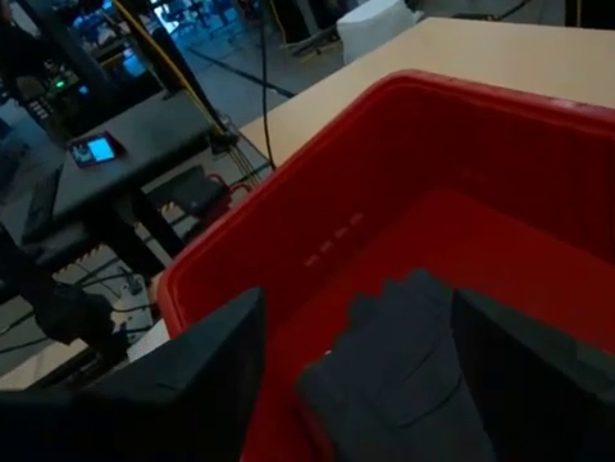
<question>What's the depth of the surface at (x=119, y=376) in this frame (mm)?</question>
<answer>I'd estimate 63 mm.</answer>
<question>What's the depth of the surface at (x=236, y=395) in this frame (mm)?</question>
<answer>I'd estimate 82 mm.</answer>
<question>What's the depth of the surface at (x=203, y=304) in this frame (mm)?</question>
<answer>I'd estimate 554 mm.</answer>
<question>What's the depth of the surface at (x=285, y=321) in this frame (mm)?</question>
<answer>I'd estimate 637 mm.</answer>
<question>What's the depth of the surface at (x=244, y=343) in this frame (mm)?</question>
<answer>I'd estimate 85 mm.</answer>
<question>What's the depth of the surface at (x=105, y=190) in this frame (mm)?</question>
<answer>I'd estimate 1022 mm.</answer>
